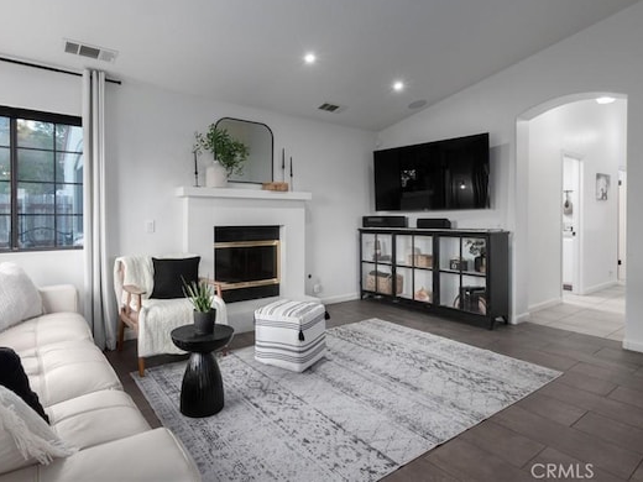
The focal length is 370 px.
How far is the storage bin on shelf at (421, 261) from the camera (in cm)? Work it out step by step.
Opposite edges: (410, 258), (432, 260)
Real size ≈ 28.8 cm
Size in pixels = √((432 − 410)² + (260 − 258)²) = 22 px
Distance = focal length × real size ÷ size in pixels = 370 × 28.8 ÷ 22 = 484.4 cm
